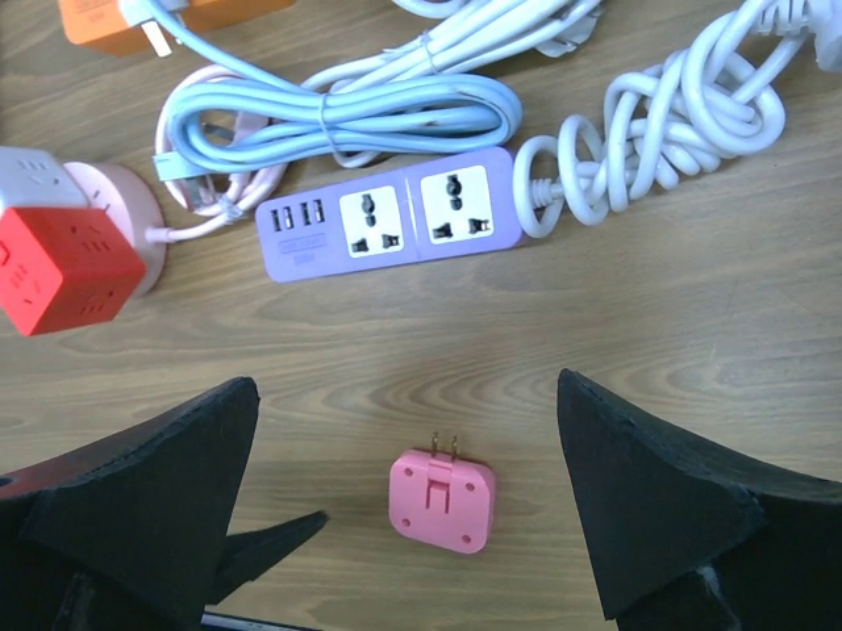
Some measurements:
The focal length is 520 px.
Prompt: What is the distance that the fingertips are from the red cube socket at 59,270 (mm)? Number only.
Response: 256

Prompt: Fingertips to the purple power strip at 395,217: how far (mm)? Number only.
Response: 142

